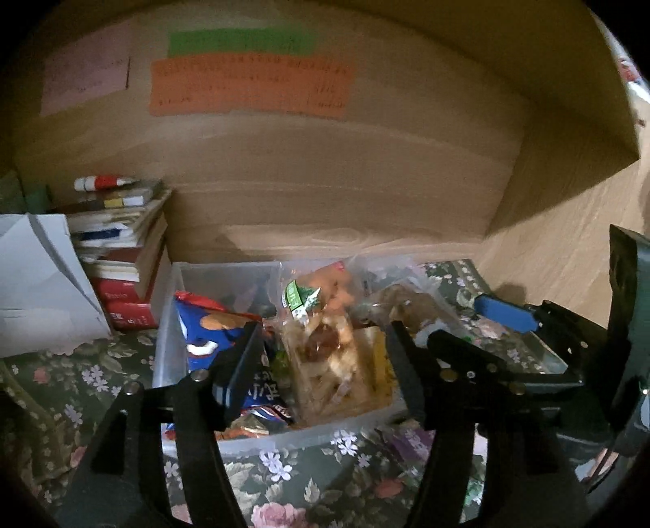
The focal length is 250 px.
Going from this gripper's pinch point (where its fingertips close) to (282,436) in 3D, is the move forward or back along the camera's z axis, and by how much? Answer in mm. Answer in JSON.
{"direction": "back", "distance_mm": 20}

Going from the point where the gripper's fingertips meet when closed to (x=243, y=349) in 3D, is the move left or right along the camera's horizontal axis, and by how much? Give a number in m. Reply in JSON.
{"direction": "left", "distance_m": 0.032}

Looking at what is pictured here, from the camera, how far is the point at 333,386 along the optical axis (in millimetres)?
138

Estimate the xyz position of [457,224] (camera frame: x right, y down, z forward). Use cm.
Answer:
(21.7, -6.4, 36.8)

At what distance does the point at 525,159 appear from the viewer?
28.7cm

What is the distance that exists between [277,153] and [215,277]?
140 millimetres

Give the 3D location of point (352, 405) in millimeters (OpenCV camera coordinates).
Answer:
(16, 86, 133)

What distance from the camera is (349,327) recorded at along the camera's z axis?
16.2 centimetres

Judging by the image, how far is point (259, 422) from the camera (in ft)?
0.507

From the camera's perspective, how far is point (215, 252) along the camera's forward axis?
0.972 feet

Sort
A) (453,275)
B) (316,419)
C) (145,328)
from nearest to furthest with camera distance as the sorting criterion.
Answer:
(316,419) → (145,328) → (453,275)

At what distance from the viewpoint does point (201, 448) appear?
0.044 m

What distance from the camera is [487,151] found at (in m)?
0.289

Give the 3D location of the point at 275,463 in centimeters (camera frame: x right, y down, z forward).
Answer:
(-3.9, 15.6, 14.6)

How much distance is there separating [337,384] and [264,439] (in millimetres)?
56

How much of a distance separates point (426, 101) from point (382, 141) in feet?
0.254

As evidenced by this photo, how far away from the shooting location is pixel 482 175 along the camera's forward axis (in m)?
0.315

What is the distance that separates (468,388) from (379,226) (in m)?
0.287

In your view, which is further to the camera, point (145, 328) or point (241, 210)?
point (241, 210)

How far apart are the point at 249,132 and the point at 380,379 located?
0.806 feet

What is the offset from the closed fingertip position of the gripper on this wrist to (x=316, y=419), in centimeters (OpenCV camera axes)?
(-0.5, 5.6, -0.5)

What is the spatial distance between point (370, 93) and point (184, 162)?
0.209 m

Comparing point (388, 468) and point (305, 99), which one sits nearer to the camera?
point (388, 468)

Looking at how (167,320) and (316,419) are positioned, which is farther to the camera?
(167,320)

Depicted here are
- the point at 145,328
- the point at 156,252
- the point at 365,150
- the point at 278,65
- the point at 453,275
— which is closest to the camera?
the point at 278,65

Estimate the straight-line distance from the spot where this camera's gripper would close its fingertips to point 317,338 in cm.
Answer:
2.7

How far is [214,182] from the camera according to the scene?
24.1cm
